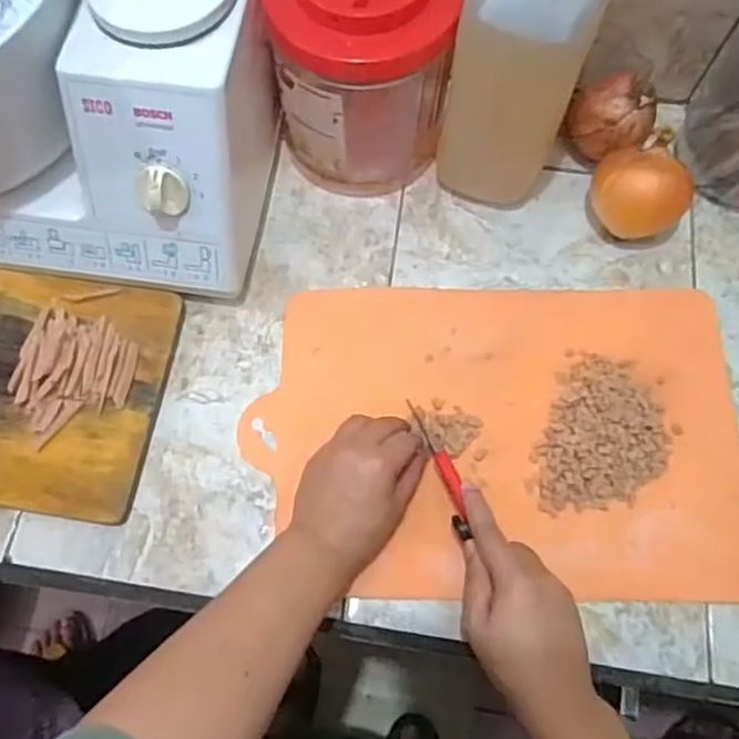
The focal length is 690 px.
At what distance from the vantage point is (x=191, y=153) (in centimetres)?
46.6

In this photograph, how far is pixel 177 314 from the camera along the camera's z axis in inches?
22.11

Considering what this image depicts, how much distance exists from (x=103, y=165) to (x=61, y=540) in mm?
275

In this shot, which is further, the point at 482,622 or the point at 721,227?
the point at 721,227

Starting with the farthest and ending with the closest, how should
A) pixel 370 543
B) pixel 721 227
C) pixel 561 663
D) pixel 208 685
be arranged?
pixel 721 227 > pixel 370 543 > pixel 561 663 > pixel 208 685

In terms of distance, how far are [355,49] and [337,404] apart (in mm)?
261

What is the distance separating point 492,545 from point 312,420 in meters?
0.166

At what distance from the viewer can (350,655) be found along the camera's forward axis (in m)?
1.209

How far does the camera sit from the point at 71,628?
1204 mm

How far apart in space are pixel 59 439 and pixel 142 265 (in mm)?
147

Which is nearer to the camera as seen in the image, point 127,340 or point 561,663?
point 561,663

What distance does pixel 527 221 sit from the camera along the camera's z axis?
0.606 meters

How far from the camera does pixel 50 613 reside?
119.0cm

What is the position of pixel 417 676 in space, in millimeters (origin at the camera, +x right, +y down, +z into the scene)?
(78, 522, 1228)

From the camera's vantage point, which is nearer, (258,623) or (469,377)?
(258,623)

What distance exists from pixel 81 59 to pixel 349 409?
1.017 ft

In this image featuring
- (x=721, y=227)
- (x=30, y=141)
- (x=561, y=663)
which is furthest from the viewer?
(x=721, y=227)

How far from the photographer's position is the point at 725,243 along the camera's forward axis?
59.8 centimetres

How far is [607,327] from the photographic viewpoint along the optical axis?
573 millimetres

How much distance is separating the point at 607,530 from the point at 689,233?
0.264 meters

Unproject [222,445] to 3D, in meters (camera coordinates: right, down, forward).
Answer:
(-0.115, 0.058, 0.538)

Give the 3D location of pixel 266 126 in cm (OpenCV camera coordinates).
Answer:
(-8.6, -20.2, 56.1)

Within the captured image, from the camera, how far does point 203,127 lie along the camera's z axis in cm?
45.4
